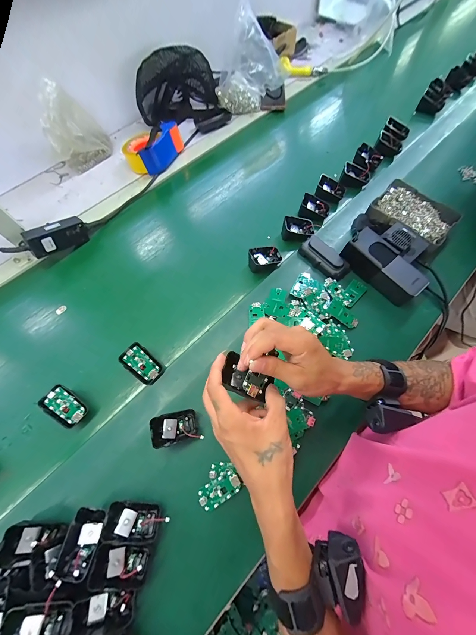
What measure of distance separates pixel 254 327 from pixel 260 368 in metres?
0.05

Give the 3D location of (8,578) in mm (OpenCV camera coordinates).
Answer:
(-285, 325, 311)

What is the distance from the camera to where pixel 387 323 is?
47.8cm

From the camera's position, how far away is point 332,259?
50.5 centimetres

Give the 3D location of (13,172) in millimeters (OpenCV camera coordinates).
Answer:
(-613, -396, 684)

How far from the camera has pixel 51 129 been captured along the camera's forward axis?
0.59 meters

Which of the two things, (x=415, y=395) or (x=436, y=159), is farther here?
(x=436, y=159)

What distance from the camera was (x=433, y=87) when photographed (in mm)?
729

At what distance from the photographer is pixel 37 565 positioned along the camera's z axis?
1.000 ft

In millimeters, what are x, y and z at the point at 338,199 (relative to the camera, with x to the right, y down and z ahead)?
(240, -283, 597)

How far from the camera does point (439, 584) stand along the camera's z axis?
0.17 meters

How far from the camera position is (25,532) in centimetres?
33.9

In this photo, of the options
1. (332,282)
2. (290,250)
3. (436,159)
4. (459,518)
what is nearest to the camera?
(459,518)

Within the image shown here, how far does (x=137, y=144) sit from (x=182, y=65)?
0.28 m

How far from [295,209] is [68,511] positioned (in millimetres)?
1043

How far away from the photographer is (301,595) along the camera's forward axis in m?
0.22

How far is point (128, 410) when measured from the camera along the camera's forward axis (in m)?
0.41

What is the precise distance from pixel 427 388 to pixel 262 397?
229mm

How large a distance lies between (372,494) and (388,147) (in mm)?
780

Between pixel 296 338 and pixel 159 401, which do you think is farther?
pixel 159 401

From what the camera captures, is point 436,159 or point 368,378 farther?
point 436,159

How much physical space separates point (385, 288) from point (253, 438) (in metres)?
0.40

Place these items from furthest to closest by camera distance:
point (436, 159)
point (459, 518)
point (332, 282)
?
point (436, 159) > point (332, 282) > point (459, 518)
